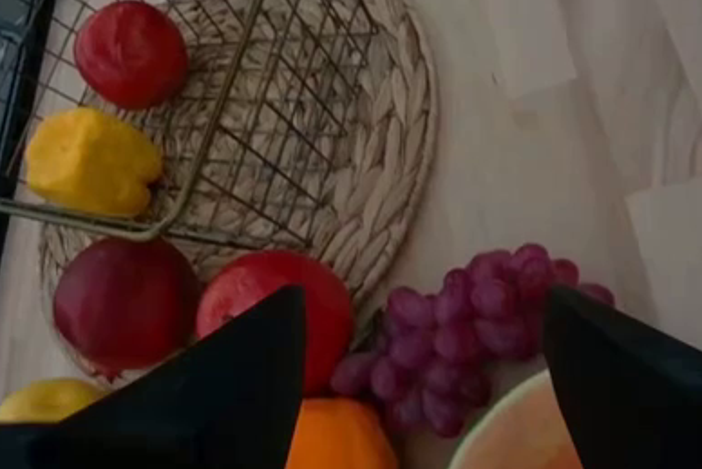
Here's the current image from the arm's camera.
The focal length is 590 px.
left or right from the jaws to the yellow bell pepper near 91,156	Left.
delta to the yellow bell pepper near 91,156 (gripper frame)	Left: 21.0 cm, then down: 4.3 cm, then forward: 29.2 cm.
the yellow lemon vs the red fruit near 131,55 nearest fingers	The yellow lemon.
